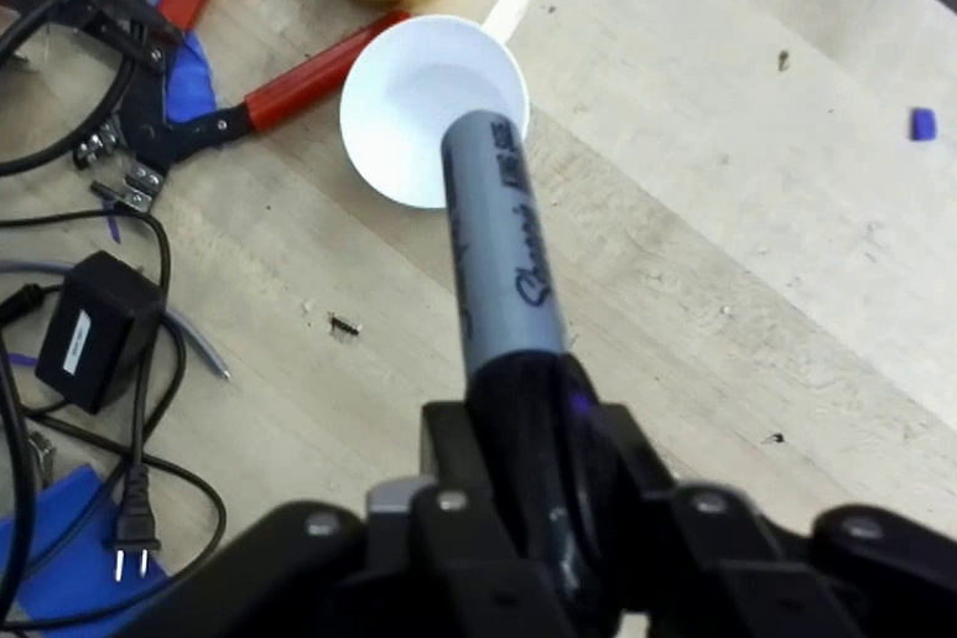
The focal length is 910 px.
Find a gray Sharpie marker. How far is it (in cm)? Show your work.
Location: (504, 240)
Edge pixels: (464, 399), (579, 365)
Apparent span = sqrt((579 - 464)**2 + (399 - 365)**2) = 120 px
True span ~ 2.2 cm
Depth = focal length * true span / apparent span = 910 * 2.2 / 120 = 16.7 cm
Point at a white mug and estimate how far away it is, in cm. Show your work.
Location: (393, 99)
Edge pixels: (344, 143), (524, 77)
Apparent span = sqrt((524 - 344)**2 + (143 - 77)**2) = 192 px
True span ~ 7.3 cm
Depth = focal length * true span / apparent span = 910 * 7.3 / 192 = 34.6 cm
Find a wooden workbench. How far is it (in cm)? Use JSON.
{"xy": [743, 333], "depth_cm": 41.9}
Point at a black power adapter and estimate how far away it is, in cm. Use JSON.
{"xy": [118, 320], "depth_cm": 41.0}
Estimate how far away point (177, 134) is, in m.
0.44
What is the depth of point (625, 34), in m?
0.41
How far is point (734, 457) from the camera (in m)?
0.43
